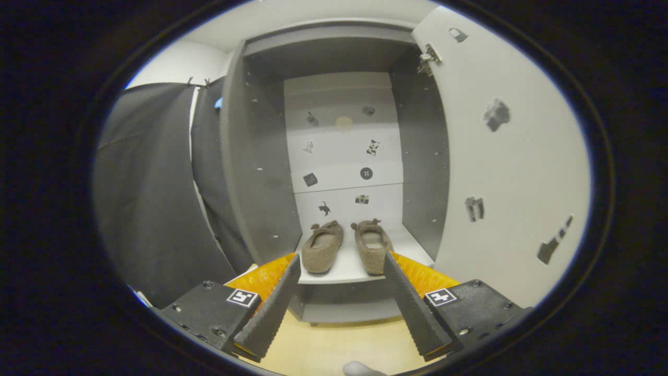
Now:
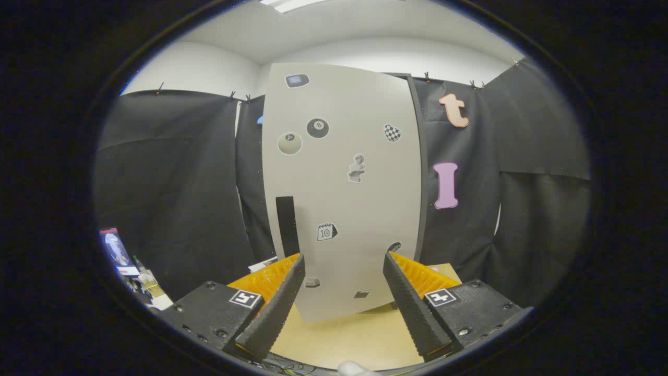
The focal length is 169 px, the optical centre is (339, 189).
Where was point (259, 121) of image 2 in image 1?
[217, 105]
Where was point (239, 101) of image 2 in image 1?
[196, 87]
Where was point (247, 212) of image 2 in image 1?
[212, 215]
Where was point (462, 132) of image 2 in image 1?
hidden
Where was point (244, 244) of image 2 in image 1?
[217, 253]
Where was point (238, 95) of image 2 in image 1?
[196, 80]
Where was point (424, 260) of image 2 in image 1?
hidden
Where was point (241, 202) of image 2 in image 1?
[204, 204]
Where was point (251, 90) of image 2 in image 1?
[212, 75]
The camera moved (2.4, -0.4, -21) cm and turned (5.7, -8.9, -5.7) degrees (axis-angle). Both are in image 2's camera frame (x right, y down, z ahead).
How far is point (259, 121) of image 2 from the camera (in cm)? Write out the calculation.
Match in image 1: (217, 105)
Lens distortion: too large to triangulate
Estimated depth ≈ 107.5 cm
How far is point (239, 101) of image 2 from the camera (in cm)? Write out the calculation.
Match in image 1: (196, 87)
Lens distortion: too large to triangulate
Estimated depth ≈ 106.2 cm
